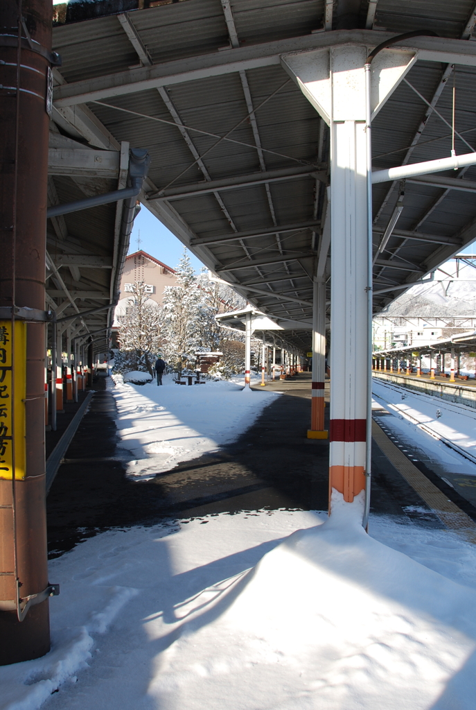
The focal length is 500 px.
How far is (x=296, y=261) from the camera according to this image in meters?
14.3

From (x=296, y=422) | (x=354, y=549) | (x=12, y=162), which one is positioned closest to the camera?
(x=12, y=162)

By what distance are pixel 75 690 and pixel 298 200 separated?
29.4 feet

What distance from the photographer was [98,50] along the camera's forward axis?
4.90 m

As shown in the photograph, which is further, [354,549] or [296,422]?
[296,422]

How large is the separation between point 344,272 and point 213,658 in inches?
141

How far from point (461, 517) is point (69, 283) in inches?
533

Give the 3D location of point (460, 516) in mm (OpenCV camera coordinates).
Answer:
(2619, 1905, 5832)

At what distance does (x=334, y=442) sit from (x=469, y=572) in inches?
61.9

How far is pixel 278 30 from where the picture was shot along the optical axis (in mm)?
5023

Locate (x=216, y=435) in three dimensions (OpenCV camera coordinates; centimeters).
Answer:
(-52, 196, 1204)

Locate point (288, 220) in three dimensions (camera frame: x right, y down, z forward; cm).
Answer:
(112, -297, 1096)

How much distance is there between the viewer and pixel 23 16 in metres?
2.89

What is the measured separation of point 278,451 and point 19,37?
27.9 feet

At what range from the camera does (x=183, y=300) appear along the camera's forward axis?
51.4 meters

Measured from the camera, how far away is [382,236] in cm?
1062

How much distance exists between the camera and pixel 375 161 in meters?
8.20

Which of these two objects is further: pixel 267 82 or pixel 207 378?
pixel 207 378

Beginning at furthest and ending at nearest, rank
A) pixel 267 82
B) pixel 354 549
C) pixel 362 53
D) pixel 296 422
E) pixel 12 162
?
pixel 296 422
pixel 267 82
pixel 362 53
pixel 354 549
pixel 12 162

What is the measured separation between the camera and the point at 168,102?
5984 millimetres

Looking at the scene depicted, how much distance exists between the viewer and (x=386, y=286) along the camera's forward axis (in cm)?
1702

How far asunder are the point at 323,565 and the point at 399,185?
6.60 meters

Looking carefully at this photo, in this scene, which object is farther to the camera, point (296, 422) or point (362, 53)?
point (296, 422)
